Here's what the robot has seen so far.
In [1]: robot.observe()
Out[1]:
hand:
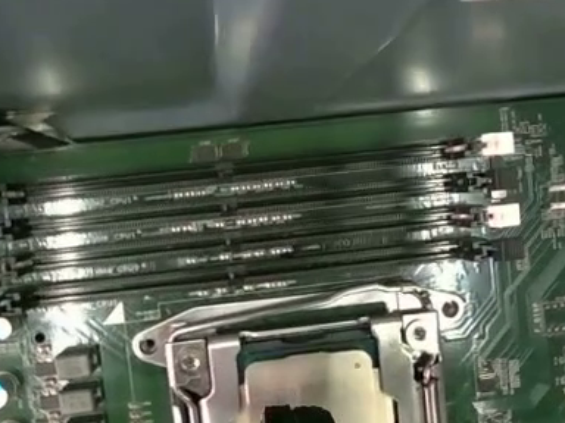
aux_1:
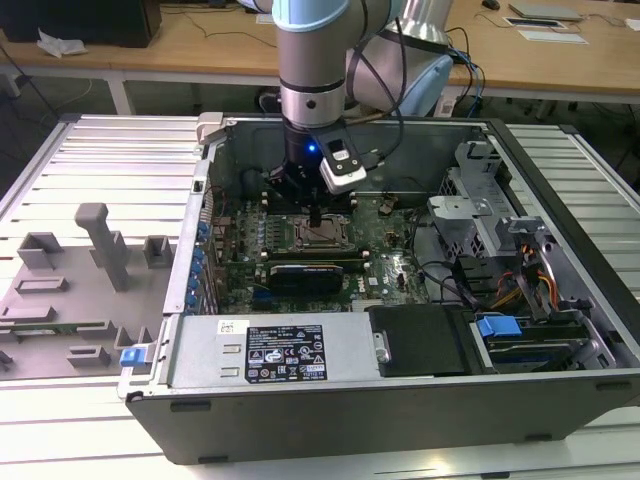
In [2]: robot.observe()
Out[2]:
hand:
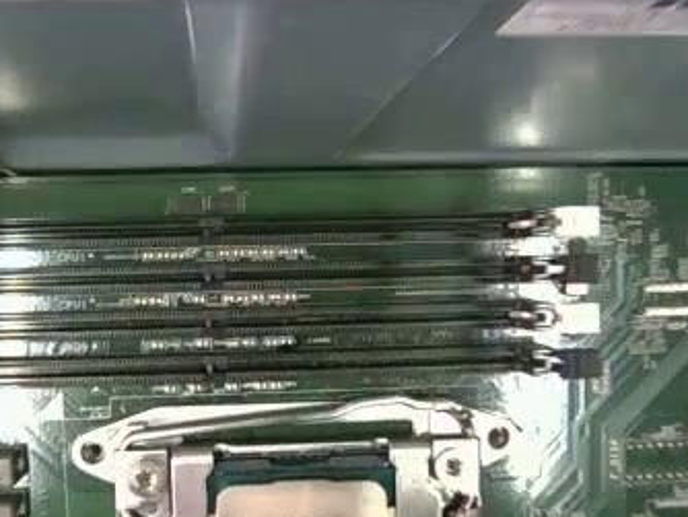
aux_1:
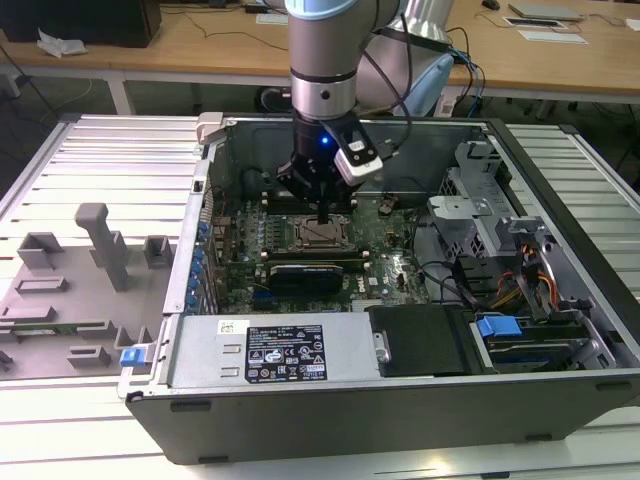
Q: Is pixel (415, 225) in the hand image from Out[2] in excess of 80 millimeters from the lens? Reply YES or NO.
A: YES
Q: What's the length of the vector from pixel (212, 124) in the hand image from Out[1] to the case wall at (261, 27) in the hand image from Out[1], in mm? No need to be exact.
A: 88 millimeters
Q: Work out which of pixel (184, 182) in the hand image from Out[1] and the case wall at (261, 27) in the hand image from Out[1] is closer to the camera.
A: The case wall at (261, 27) in the hand image from Out[1]
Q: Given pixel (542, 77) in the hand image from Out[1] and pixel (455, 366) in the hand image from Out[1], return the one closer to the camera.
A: Pixel (542, 77) in the hand image from Out[1]
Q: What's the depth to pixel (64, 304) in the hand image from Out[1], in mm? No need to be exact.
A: 172 millimeters
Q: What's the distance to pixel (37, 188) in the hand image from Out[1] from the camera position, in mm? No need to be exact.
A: 168 millimeters
